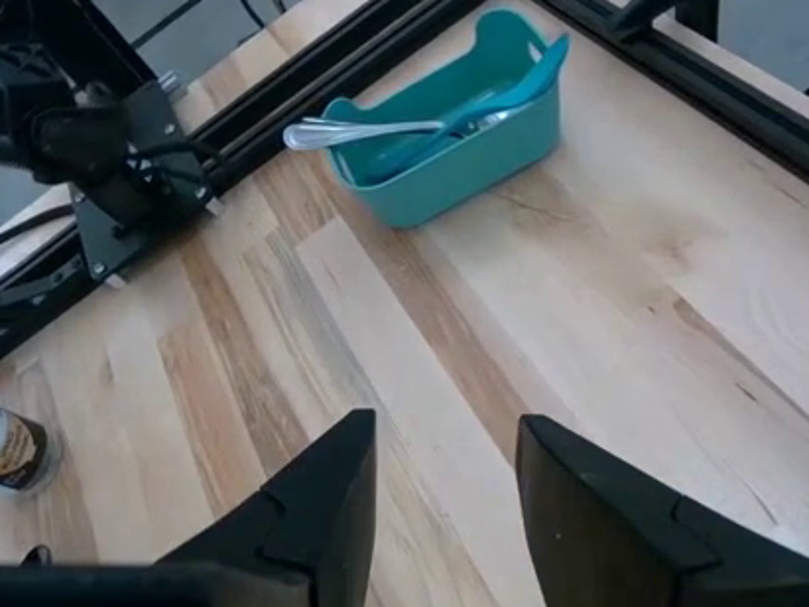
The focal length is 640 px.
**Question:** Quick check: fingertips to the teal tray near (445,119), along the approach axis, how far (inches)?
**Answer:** 15.9 in

